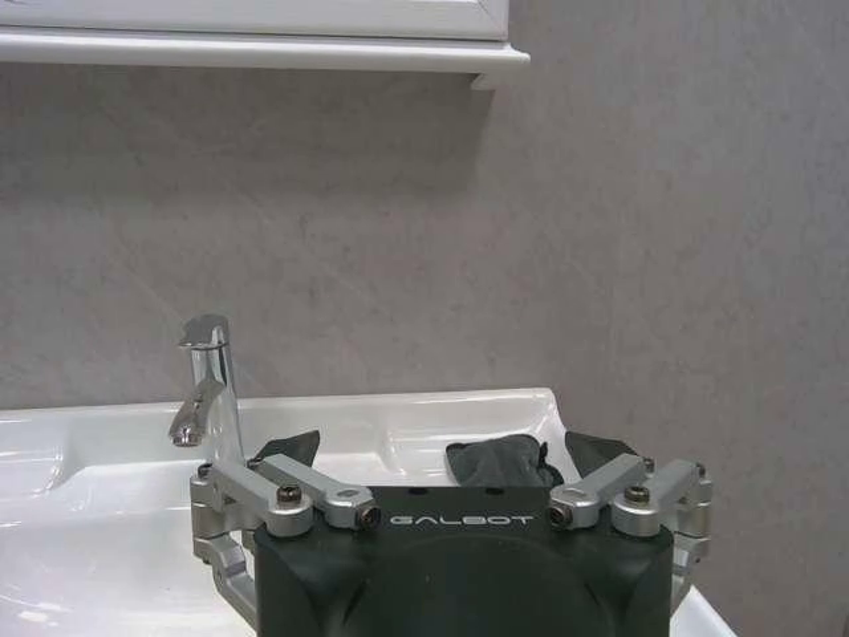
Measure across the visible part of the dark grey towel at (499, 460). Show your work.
Physical size ≈ 10.6 cm
Edge pixels: (449, 460), (544, 460)
Apparent size = 544 − 449 = 95 px
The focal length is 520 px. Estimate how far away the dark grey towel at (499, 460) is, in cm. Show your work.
Distance = focal length × physical size / apparent size = 520 × 10.6 / 95 = 58.0 cm
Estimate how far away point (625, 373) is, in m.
0.70
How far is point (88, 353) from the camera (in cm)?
61.4
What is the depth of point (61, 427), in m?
0.61
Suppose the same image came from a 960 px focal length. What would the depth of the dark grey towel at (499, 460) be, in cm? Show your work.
Distance = focal length × physical size / apparent size = 960 × 10.6 / 95 = 107.1 cm
